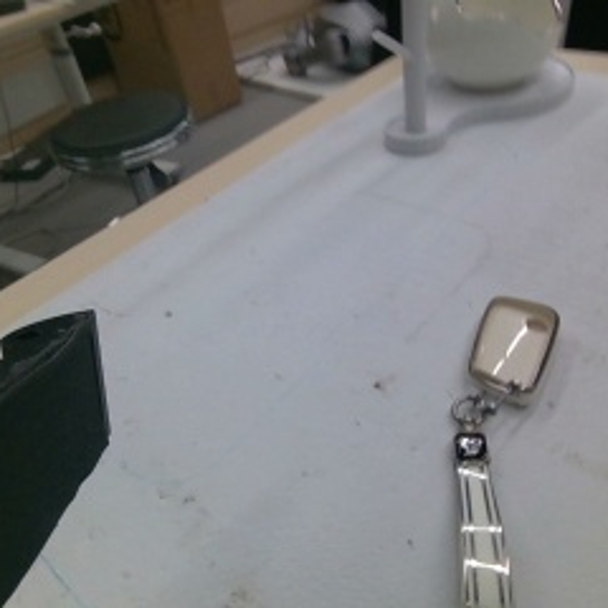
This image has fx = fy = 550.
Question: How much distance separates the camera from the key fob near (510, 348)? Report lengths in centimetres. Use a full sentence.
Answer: The key fob near (510, 348) has a depth from the camera of 30.4 cm.

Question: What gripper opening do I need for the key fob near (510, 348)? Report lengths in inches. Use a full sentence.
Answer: The width across the key fob near (510, 348) works out to 1.6 in.

